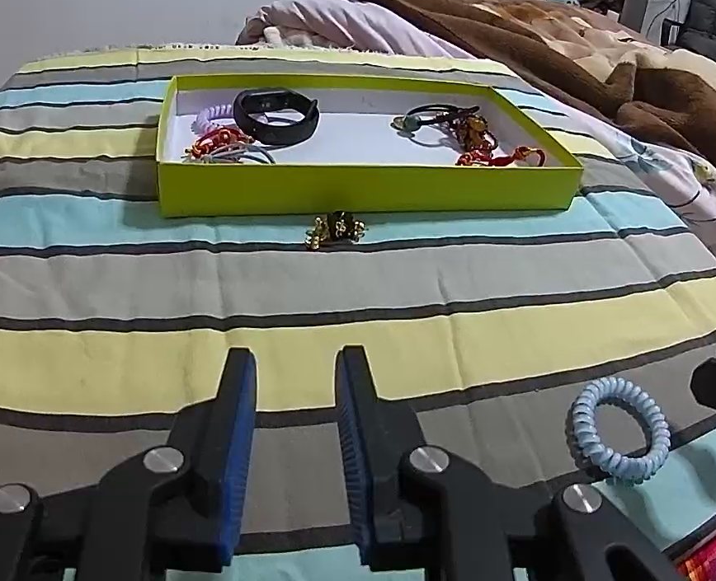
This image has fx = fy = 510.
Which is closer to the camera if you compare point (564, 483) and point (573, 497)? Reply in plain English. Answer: Point (573, 497) is the nearer one.
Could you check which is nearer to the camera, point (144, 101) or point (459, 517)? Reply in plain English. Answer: Point (459, 517), I think.
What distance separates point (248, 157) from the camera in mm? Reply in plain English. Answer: I'd say 322 mm.
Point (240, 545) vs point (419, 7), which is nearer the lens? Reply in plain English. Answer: Point (240, 545), by the look of it.
